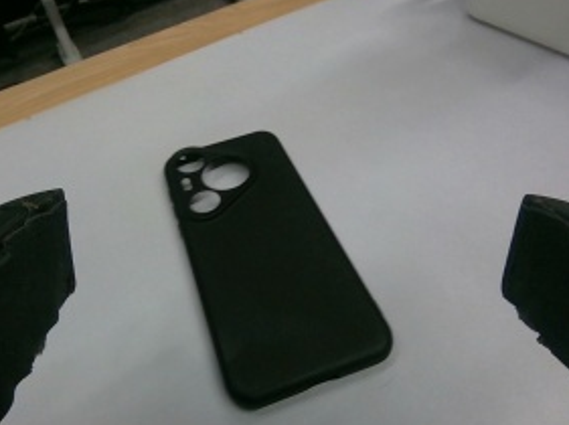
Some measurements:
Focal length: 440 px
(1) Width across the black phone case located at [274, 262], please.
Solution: 7.4 centimeters
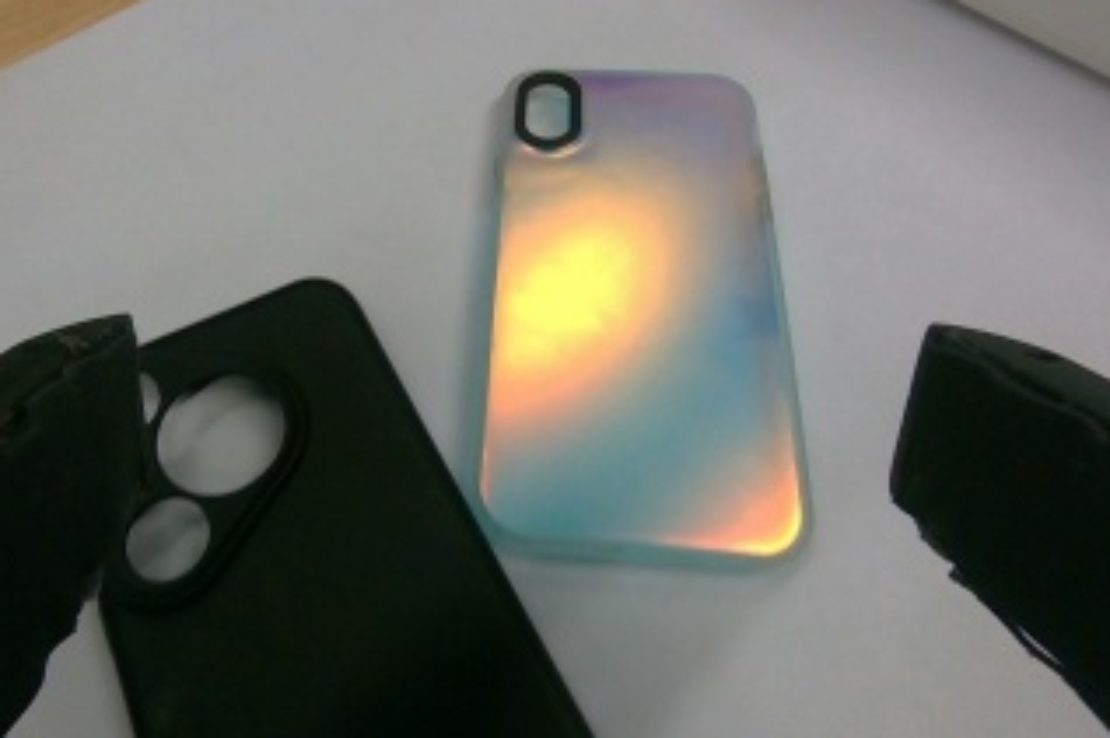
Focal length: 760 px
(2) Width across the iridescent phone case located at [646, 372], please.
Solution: 7.4 centimeters
